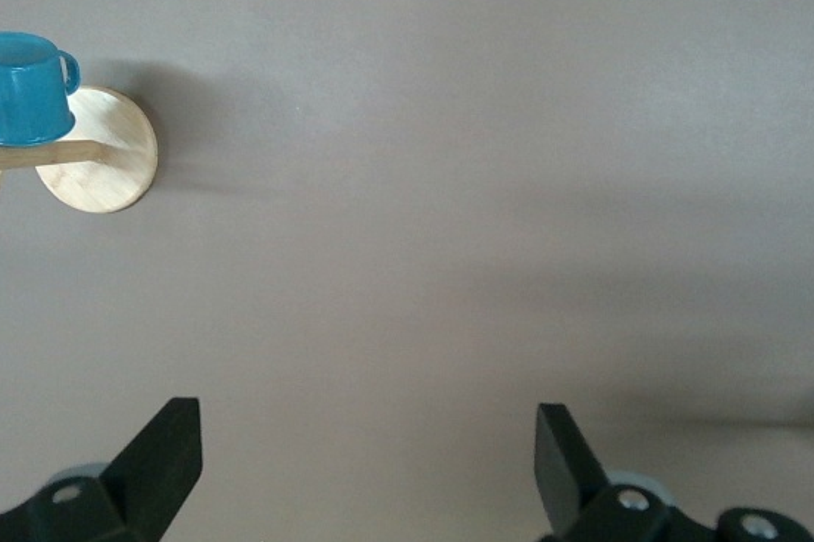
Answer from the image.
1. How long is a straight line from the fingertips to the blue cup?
roughly 424 millimetres
